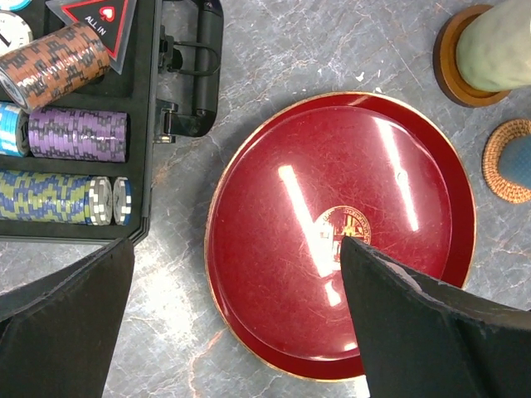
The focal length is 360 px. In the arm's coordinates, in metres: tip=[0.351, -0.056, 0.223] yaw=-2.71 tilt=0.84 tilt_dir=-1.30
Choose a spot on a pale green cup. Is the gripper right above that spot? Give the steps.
Pale green cup: at (520, 49)
Going straight down, the gripper lands at: (201, 206)
Error right in the image ≈ 0.279 m
Error up in the image ≈ 0.139 m
Image right, in the arm's axes = (cos(yaw), sin(yaw)) = (cos(-2.71), sin(-2.71)) = (-0.908, -0.418)
Image up, in the arm's axes = (-sin(yaw), cos(yaw)) = (0.418, -0.908)
Move = error right × image right + error up × image up = 0.279 × (-0.908, -0.418) + 0.139 × (0.418, -0.908) = (-0.195, -0.243) m
New position = tip + move = (0.351, -0.056) + (-0.195, -0.243) = (0.156, -0.299) m
Distance to move = √((-0.195)² + (-0.243)²) = 0.312 m
Lined up (within 0.02 m)? 0.312 ≥ 0.02, so no
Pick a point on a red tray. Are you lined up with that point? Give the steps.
Red tray: at (344, 169)
Going straight down, the gripper lands at: (201, 206)
Error right in the image ≈ 0.153 m
Error up in the image ≈ 0.035 m
Image right, in the arm's axes = (cos(yaw), sin(yaw)) = (cos(-2.71), sin(-2.71)) = (-0.908, -0.418)
Image up, in the arm's axes = (-sin(yaw), cos(yaw)) = (0.418, -0.908)
Move = error right × image right + error up × image up = 0.153 × (-0.908, -0.418) + 0.035 × (0.418, -0.908) = (-0.124, -0.096) m
New position = tip + move = (0.351, -0.056) + (-0.124, -0.096) = (0.227, -0.152) m
Distance to move = √((-0.124)² + (-0.096)²) = 0.157 m
Lined up (within 0.02 m)? 0.157 ≥ 0.02, so no
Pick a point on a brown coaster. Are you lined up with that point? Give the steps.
Brown coaster: at (467, 95)
Going straight down, the gripper lands at: (201, 206)
Error right in the image ≈ 0.295 m
Error up in the image ≈ 0.116 m
Image right, in the arm's axes = (cos(yaw), sin(yaw)) = (cos(-2.71), sin(-2.71)) = (-0.908, -0.418)
Image up, in the arm's axes = (-sin(yaw), cos(yaw)) = (0.418, -0.908)
Move = error right × image right + error up × image up = 0.295 × (-0.908, -0.418) + 0.116 × (0.418, -0.908) = (-0.219, -0.229) m
New position = tip + move = (0.351, -0.056) + (-0.219, -0.229) = (0.132, -0.285) m
Distance to move = √((-0.219)² + (-0.229)²) = 0.317 m
Lined up (within 0.02 m)? 0.317 ≥ 0.02, so no
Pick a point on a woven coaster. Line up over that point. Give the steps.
Woven coaster: at (518, 128)
Going straight down, the gripper lands at: (201, 206)
Error right in the image ≈ 0.375 m
Error up in the image ≈ 0.083 m
Image right, in the arm's axes = (cos(yaw), sin(yaw)) = (cos(-2.71), sin(-2.71)) = (-0.908, -0.418)
Image up, in the arm's axes = (-sin(yaw), cos(yaw)) = (0.418, -0.908)
Move = error right × image right + error up × image up = 0.375 × (-0.908, -0.418) + 0.083 × (0.418, -0.908) = (-0.306, -0.232) m
New position = tip + move = (0.351, -0.056) + (-0.306, -0.232) = (0.045, -0.288) m
Distance to move = √((-0.306)² + (-0.232)²) = 0.384 m
Lined up before the move (within 0.02 m)? 0.384 ≥ 0.02, so no
